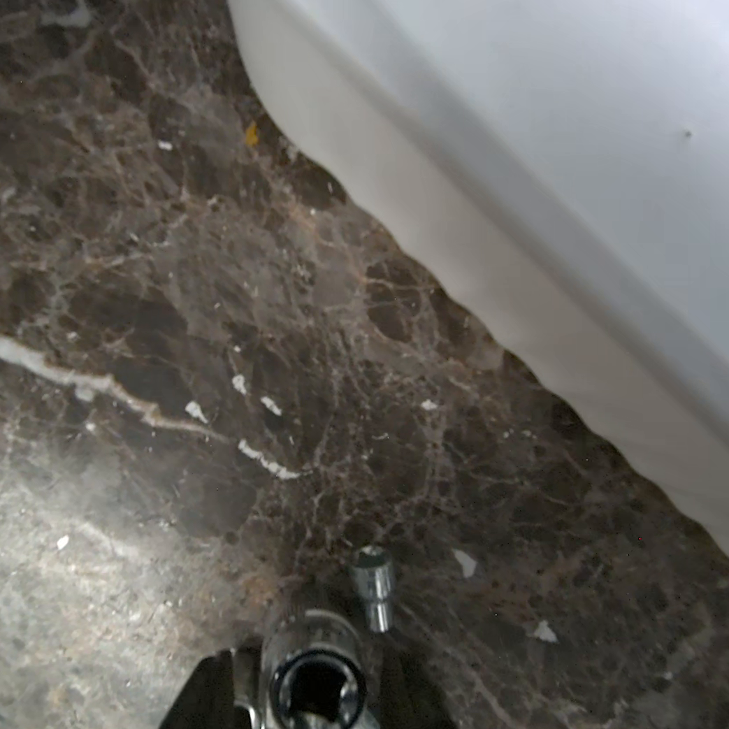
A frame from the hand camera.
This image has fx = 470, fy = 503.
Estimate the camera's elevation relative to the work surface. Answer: The camera is at 12.2cm.
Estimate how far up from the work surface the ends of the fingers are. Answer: The drop is 2.8cm.
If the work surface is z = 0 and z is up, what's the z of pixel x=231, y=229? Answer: Its height is 0.0cm.
